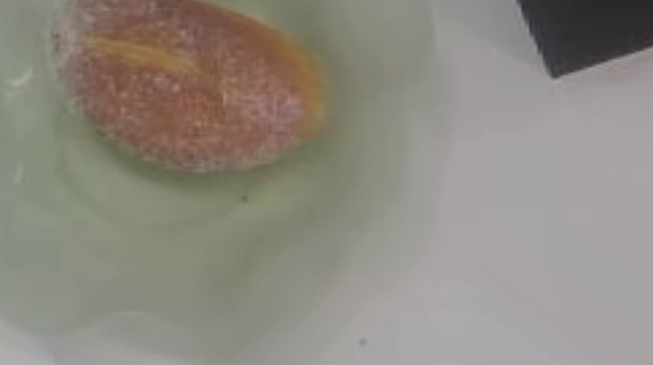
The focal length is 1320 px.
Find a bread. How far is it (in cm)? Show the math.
Position in the image: (184, 79)
Edge pixels: (54, 50), (321, 121)
Apparent span = √((321 - 54)² + (121 - 50)²) = 276 px
Actual span ≈ 10.9 cm
Distance from the camera = focal length × actual span / apparent span = 1320 × 10.9 / 276 = 52.1 cm
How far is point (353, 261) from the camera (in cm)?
53.7
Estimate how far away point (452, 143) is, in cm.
55.3
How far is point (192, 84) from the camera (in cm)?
49.7
